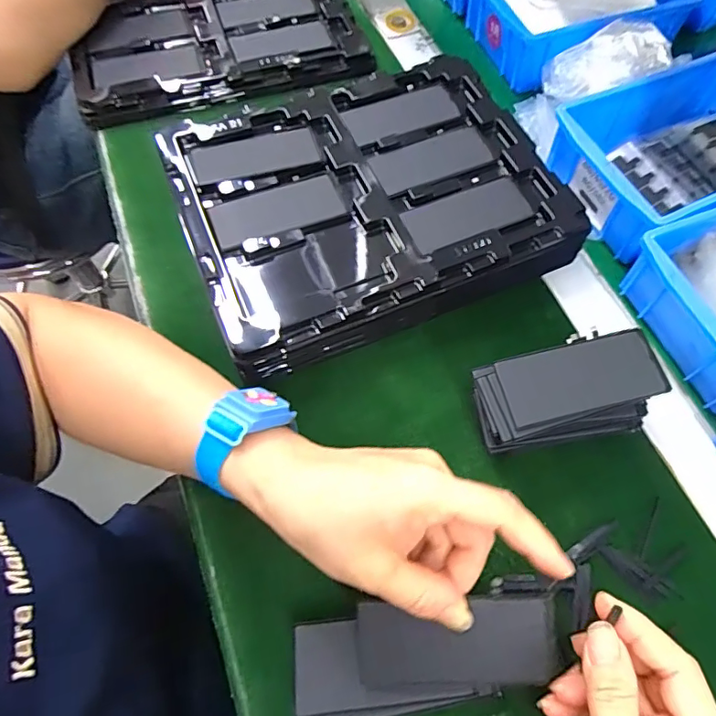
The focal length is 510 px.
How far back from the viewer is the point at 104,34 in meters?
0.51

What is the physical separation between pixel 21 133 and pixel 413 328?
61.9 centimetres

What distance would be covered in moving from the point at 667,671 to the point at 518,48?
486mm

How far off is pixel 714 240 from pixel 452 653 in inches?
13.83

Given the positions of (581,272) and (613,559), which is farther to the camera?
(581,272)

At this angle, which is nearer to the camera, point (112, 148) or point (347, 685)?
point (347, 685)

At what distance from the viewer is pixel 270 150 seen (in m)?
0.41

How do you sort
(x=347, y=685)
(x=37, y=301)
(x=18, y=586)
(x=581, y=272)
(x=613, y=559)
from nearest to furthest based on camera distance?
(x=18, y=586) → (x=347, y=685) → (x=613, y=559) → (x=37, y=301) → (x=581, y=272)

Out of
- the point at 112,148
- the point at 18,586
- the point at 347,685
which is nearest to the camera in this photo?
the point at 18,586

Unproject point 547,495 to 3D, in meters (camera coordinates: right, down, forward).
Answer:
(0.124, 0.089, 0.321)

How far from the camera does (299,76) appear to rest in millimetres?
488

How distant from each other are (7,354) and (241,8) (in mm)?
440

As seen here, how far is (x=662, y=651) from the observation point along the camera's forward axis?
22.1cm

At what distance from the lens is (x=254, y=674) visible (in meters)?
0.29

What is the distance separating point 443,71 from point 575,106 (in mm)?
119

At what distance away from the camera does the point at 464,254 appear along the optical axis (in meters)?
0.36

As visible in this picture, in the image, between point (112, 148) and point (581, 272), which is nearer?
point (581, 272)

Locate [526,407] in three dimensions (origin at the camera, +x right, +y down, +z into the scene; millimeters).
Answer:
(102, 29, 296)

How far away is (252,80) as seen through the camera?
48.3 cm

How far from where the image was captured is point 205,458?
10.69 inches

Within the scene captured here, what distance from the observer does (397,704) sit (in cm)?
27.2

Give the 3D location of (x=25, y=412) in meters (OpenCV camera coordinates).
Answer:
(-0.186, 0.031, 0.305)

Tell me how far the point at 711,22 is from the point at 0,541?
0.77m
